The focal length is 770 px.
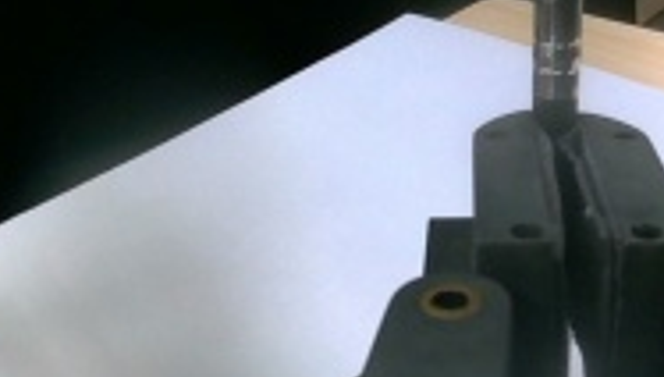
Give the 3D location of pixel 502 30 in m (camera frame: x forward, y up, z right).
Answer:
(0.670, 0.141, 0.152)

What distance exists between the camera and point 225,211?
528 millimetres

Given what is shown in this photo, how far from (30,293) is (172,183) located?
11.6 cm

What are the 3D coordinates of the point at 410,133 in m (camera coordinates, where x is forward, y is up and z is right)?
(0.534, 0.038, 0.055)

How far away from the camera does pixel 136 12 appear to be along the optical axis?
130.8 cm

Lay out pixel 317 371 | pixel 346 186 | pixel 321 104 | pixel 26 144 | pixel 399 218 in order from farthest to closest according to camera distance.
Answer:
pixel 26 144, pixel 321 104, pixel 346 186, pixel 399 218, pixel 317 371

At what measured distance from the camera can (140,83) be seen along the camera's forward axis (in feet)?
4.43

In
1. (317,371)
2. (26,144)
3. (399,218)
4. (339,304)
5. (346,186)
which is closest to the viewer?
(317,371)

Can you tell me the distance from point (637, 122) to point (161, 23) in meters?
1.02

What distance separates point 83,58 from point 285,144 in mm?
817

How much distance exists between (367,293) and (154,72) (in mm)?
1024

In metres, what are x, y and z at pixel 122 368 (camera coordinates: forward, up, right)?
(0.434, -0.091, -0.104)

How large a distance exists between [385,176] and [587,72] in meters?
0.16

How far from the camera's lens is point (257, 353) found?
1.331 feet

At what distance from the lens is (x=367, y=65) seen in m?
0.65

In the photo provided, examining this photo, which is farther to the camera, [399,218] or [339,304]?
[399,218]

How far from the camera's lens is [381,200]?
47.9 cm

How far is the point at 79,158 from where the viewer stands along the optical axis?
1353 millimetres

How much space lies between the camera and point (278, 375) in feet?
1.27

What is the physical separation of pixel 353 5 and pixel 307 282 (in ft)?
3.71

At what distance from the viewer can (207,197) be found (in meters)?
0.55

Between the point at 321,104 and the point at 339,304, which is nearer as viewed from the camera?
the point at 339,304

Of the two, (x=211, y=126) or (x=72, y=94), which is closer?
(x=211, y=126)
